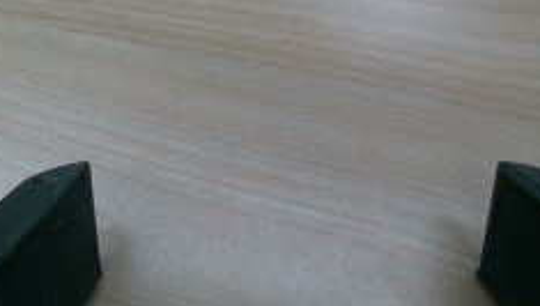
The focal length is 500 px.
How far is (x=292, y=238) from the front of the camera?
0.348ft

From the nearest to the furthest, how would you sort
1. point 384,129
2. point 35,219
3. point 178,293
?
point 35,219
point 178,293
point 384,129

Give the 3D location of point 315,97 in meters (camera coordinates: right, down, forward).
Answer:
(0.011, -0.014, 0.124)

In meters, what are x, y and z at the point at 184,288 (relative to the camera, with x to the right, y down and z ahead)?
(-0.017, 0.027, 0.100)

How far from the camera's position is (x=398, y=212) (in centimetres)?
11.0

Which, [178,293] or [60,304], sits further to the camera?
[178,293]

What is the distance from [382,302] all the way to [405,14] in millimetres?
79

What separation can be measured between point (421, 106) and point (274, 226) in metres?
0.048

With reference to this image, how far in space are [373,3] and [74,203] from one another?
0.324 ft

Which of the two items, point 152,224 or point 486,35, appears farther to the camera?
point 486,35

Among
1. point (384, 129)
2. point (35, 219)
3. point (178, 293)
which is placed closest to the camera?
point (35, 219)

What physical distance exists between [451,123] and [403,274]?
41 millimetres

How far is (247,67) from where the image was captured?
0.128 m

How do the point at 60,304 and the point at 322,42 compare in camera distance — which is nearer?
the point at 60,304

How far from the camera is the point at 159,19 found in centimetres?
13.5

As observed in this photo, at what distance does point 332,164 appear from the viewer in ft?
0.378

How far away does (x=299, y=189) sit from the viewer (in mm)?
112

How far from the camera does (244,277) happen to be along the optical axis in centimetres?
10.2

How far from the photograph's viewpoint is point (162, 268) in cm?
10.2

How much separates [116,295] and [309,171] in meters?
0.049

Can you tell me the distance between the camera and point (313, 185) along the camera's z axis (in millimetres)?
112

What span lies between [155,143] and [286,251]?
0.130 feet

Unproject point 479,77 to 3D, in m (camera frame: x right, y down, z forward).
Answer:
(0.053, -0.019, 0.129)
